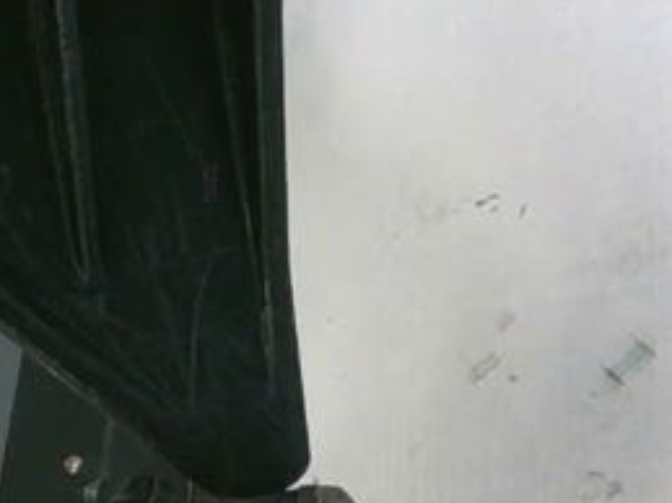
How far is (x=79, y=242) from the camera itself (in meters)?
0.13

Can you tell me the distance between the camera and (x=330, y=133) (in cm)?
46.3

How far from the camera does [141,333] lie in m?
0.13

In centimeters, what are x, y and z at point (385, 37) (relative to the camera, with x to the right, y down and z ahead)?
(1.9, -8.5, 46.7)

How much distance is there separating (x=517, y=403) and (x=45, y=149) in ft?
0.82

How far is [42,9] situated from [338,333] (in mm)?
297

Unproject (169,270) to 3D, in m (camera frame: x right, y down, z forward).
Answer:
(-0.020, 0.002, 0.132)

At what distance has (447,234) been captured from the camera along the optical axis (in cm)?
40.0

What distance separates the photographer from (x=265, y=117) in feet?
0.44

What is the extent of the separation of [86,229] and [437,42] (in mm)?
335

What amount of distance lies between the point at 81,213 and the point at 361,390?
10.83 inches

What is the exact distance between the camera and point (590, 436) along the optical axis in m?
0.33

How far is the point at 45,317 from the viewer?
4.95 inches

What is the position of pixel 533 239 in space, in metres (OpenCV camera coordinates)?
(0.064, -0.003, 0.376)

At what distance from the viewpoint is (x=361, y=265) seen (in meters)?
0.42

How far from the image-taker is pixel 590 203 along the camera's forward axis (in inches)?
14.51
